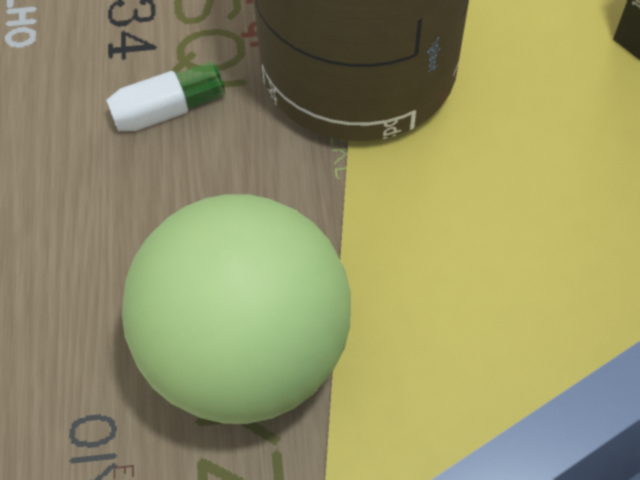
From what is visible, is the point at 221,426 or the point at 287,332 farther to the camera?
the point at 221,426

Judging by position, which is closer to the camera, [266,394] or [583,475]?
[583,475]

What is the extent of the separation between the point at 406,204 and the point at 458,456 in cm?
9.0

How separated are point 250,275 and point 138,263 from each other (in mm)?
36

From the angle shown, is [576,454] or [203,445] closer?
[576,454]

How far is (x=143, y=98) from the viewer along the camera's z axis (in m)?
0.355

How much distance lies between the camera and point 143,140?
36.3cm

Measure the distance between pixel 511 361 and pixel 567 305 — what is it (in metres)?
0.028

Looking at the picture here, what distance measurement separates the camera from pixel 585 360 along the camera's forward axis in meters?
0.318

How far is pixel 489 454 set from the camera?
18.2 centimetres

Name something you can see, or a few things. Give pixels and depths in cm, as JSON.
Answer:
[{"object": "plug", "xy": [164, 96], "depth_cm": 35.5}]

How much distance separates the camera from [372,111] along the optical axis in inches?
13.25

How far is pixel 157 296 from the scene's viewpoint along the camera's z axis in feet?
0.875

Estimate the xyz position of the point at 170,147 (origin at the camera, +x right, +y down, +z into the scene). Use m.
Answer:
(-0.054, -0.033, 0.361)

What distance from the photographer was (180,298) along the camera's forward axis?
0.263 metres

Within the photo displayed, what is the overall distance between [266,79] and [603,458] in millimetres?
199

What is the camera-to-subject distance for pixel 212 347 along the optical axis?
0.261 m

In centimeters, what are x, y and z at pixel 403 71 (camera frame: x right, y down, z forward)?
(2.7, -5.4, 32.1)
